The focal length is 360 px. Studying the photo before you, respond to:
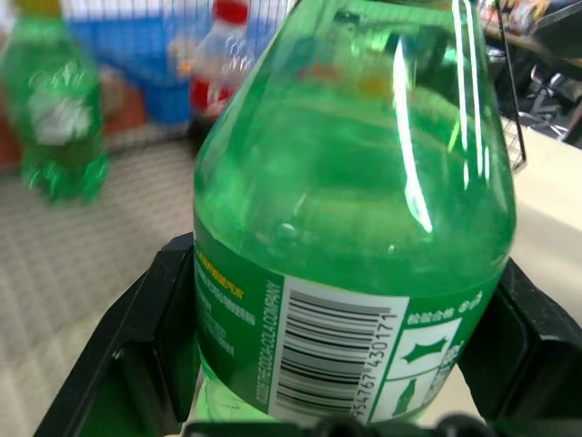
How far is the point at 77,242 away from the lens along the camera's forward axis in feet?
0.94

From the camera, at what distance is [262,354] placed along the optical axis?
0.06m

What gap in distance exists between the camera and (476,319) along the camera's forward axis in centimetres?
6.3

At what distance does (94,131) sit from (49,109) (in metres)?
0.03

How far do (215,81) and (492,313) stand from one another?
30.2 centimetres

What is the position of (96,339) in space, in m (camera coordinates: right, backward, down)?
(-0.033, -0.060, 0.020)

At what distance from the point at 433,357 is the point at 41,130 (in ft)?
0.93

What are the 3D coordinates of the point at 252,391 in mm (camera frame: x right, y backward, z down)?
(-7, -66, 32)

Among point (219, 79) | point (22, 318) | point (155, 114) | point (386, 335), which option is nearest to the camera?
point (386, 335)

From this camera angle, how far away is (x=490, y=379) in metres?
0.07

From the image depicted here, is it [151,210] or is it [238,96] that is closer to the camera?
[238,96]

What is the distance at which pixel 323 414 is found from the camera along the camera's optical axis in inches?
2.49

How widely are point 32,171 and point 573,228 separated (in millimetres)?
561

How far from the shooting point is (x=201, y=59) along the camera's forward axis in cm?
30.7

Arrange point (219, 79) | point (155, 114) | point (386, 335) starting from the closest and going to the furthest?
point (386, 335) → point (219, 79) → point (155, 114)

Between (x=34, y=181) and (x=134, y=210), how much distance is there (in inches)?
3.07

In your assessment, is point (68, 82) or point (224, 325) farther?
point (68, 82)

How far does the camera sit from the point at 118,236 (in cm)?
29.8

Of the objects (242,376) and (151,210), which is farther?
(151,210)

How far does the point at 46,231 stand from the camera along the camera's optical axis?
0.29 m

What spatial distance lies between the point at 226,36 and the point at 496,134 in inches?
11.61

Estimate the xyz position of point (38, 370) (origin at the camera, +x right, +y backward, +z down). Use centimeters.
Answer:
(-14.8, -20.7, 8.8)

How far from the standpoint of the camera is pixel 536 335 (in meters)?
0.06
